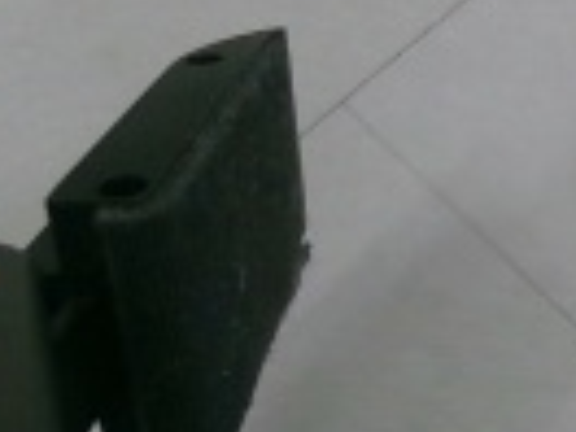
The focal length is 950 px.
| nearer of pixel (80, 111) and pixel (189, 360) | pixel (189, 360) |
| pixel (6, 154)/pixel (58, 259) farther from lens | pixel (6, 154) |
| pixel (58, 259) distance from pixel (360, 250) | 0.06 m |
